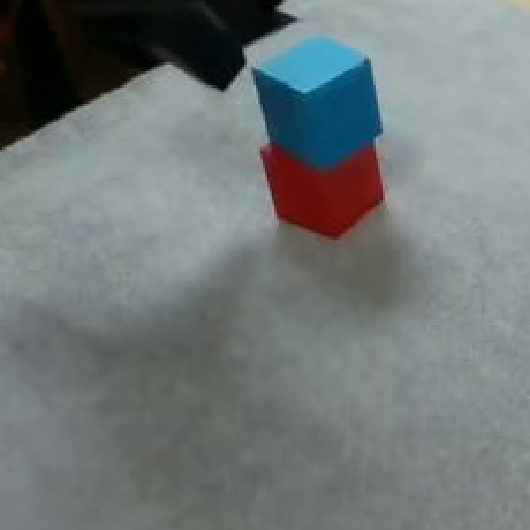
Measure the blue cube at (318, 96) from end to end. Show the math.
Actual size ≈ 5.6 cm
Edge pixels: (304, 42), (336, 162)
Apparent size = √((336 - 304)² + (162 - 42)²) = 124 px
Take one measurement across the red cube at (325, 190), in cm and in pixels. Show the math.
Actual size ≈ 5.3 cm
Edge pixels: (270, 190), (381, 190)
Apparent size = 381 - 270 = 111 px
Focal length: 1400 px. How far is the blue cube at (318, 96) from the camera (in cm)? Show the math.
Depth = focal length × actual size / apparent size = 1400 × 5.6 / 124 = 63.2 cm
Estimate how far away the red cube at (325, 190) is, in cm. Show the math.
Depth = focal length × actual size / apparent size = 1400 × 5.3 / 111 = 66.8 cm
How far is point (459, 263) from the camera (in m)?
0.647
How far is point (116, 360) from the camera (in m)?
0.628
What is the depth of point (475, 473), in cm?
55.4
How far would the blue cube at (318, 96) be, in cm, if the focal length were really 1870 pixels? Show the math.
Depth = focal length × actual size / apparent size = 1870 × 5.6 / 124 = 84.5 cm
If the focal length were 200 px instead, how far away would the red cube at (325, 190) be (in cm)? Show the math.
Depth = focal length × actual size / apparent size = 200 × 5.3 / 111 = 9.5 cm
